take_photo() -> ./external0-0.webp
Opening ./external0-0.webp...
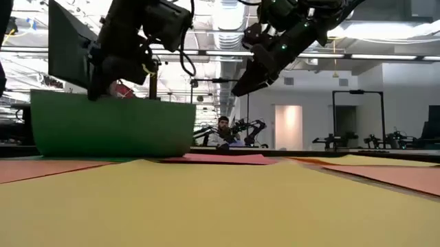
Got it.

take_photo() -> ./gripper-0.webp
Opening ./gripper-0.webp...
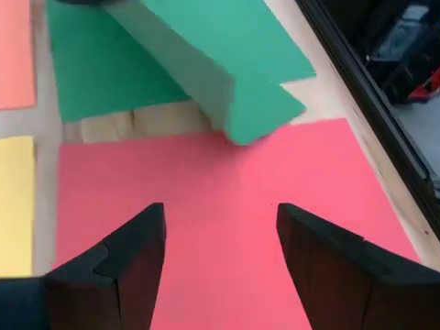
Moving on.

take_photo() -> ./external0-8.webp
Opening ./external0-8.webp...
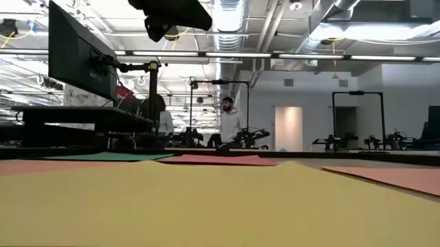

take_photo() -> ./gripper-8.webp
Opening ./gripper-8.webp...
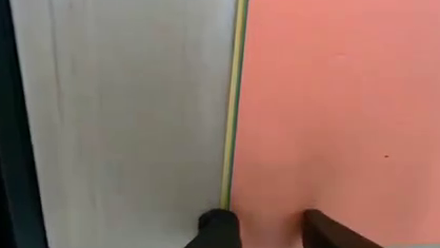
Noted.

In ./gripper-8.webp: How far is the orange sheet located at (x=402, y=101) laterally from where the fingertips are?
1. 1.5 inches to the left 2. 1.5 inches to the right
2.

